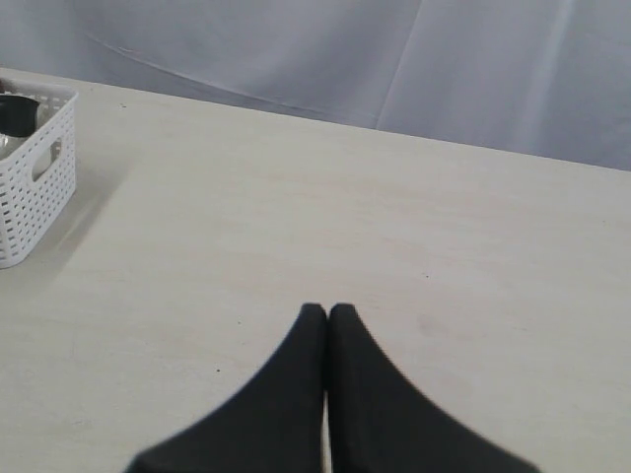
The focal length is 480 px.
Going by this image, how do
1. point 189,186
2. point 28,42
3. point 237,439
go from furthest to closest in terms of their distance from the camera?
point 28,42
point 189,186
point 237,439

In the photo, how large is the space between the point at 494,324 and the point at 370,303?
0.344ft

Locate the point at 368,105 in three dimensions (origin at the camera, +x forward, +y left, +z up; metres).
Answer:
(0.884, -0.098, 0.202)

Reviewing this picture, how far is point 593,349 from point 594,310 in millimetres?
51

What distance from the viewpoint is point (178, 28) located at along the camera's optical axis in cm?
82.9

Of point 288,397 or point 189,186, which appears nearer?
point 288,397

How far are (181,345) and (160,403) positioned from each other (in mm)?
45

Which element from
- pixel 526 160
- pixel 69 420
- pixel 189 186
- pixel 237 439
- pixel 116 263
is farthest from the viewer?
pixel 526 160

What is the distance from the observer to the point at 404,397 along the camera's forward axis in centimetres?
7.6

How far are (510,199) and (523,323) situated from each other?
208 mm

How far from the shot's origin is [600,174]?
66.6cm

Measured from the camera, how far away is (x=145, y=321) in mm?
349

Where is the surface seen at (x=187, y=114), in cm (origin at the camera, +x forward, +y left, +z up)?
(62.6, 16.2, 13.1)

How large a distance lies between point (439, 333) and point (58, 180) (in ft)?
1.108

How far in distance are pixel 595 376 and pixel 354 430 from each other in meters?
0.389

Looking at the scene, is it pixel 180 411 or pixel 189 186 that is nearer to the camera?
pixel 180 411

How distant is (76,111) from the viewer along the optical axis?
59.1cm

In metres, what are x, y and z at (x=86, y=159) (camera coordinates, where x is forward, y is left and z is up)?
(0.511, 0.238, 0.060)

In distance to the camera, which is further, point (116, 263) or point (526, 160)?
point (526, 160)

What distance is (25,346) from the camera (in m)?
0.319

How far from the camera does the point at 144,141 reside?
55.6cm

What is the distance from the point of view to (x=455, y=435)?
65 millimetres

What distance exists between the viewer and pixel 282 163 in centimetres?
56.5
